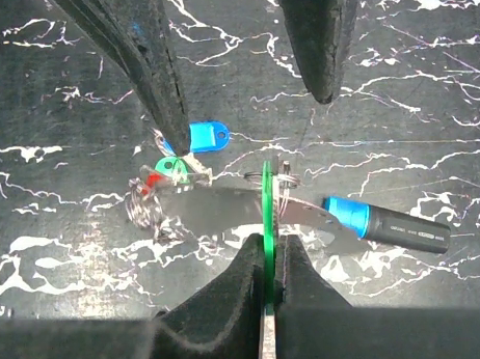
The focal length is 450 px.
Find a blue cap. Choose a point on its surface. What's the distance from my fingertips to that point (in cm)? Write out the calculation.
Where the fingertips would meet: at (273, 243), depth ≈ 14.9 cm
Blue cap: at (349, 211), depth ≈ 34.2 cm
Forward = object depth - fingertip depth = 34.2 - 14.9 = 19.3 cm
Right of the fingertips ≈ 4.8 cm
Down from the fingertips ≈ -0.2 cm
Straight-line distance = √(forward² + right² + down²) = √(19.3² + 4.8² + (-0.2)²) = 19.9 cm
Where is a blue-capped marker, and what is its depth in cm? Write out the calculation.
Location: (379, 224)
Edges: (330, 213), (449, 241)
Size in pixels = √((449 - 330)² + (241 - 213)²) = 122 px
Physical size ≈ 10.0 cm
Depth = focal length × physical size / size in pixels = 450 × 10.0 / 122 = 36.9 cm
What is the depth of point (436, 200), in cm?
37.4
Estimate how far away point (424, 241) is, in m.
0.354
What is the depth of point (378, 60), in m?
0.378
